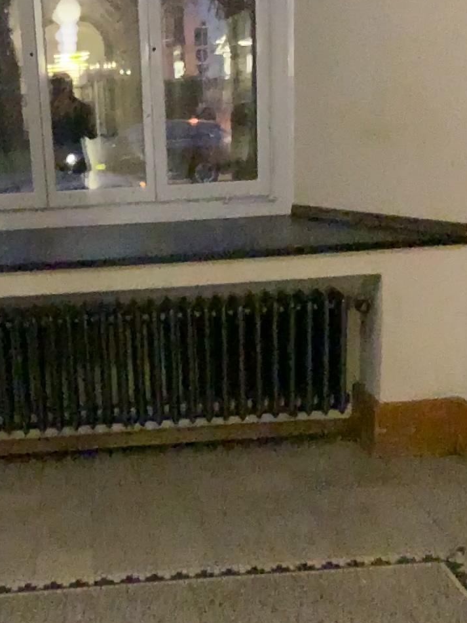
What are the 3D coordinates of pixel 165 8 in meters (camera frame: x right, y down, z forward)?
(-0.32, -1.38, 4.90)

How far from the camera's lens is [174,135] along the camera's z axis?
5025mm

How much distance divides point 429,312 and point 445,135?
701 mm

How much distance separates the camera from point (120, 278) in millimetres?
4181

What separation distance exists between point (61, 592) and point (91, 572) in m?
0.15

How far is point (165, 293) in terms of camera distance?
167 inches

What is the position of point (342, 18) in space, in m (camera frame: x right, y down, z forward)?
(0.46, -1.27, 4.71)

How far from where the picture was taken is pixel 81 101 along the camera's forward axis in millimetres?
4950

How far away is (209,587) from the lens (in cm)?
324

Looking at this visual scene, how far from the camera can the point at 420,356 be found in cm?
441

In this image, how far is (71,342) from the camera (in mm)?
4265

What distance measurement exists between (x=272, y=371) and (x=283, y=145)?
48.3 inches

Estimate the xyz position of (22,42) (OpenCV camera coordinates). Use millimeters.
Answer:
(-966, -1229, 4823)

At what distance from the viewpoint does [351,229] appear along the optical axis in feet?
14.2

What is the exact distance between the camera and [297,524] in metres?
3.72
